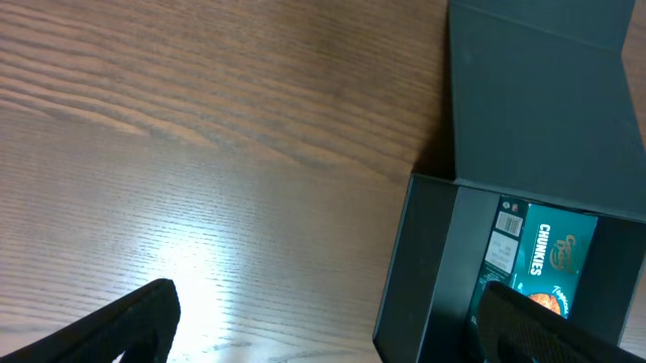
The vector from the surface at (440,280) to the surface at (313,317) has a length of 0.137 meters.
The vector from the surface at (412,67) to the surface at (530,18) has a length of 0.133 meters.
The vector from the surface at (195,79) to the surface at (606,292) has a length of 0.423 meters.
